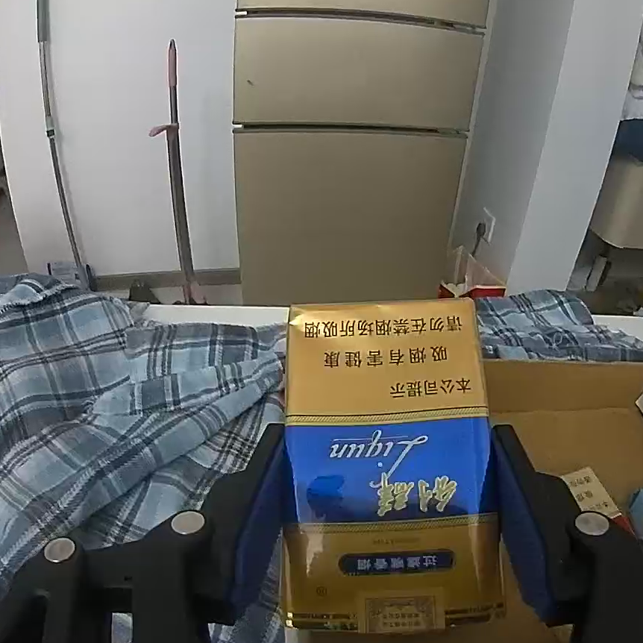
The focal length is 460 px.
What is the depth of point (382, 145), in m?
0.952
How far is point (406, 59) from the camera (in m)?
0.847
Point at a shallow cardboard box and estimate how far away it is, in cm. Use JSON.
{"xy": [623, 420], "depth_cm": 28.3}
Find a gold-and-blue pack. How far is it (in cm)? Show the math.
Position in the image: (391, 494)
Edge pixels: (289, 473), (491, 463)
Span in the image = √((491 − 289)² + (473 − 463)²) = 202 px
Real span ≈ 4.9 cm
Distance = focal length × real span ÷ span in the image = 460 × 4.9 ÷ 202 = 11.2 cm
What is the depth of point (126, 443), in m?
0.201
